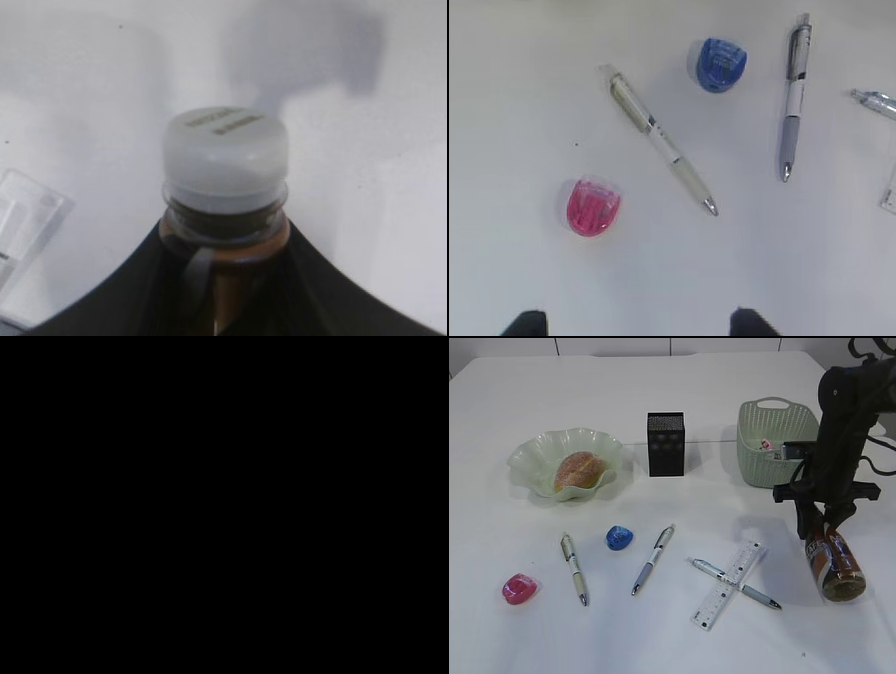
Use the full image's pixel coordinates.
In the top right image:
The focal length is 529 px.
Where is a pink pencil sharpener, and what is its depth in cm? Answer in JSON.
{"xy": [593, 207], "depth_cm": 39.8}
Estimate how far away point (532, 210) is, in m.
0.406
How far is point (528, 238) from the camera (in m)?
0.403
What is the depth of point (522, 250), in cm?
40.1
